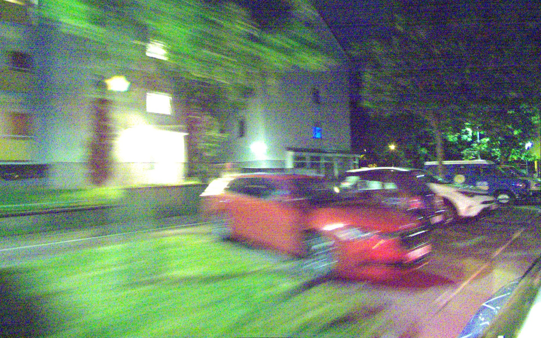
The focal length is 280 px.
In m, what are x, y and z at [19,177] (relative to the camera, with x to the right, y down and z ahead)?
(-11.26, 0.51, 12.70)

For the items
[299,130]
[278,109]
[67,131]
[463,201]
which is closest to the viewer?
[463,201]

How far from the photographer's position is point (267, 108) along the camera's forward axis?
62.1 ft

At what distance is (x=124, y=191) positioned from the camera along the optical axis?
28.8ft

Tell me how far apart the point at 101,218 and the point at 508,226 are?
11268 mm

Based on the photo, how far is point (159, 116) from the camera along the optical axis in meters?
14.2

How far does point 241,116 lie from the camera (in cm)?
2061

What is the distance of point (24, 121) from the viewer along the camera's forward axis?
43.0 ft

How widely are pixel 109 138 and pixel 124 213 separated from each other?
158 inches

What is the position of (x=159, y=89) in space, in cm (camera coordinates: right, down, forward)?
(-143, -97, 373)

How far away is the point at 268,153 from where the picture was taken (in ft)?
61.9

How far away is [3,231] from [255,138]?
14070mm

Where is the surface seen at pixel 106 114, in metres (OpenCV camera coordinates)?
(-6.43, -1.98, 11.24)

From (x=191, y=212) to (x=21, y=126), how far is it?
9721mm

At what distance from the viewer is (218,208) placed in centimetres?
626

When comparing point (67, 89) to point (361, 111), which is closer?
point (67, 89)

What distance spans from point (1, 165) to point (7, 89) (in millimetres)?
3038

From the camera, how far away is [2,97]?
11643mm

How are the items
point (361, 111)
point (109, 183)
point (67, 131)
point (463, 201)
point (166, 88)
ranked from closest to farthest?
point (166, 88), point (463, 201), point (67, 131), point (109, 183), point (361, 111)

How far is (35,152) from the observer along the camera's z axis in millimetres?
11720

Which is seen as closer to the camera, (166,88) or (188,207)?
(166,88)

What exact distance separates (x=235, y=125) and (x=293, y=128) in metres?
4.37

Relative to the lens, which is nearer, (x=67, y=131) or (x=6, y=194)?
(x=6, y=194)
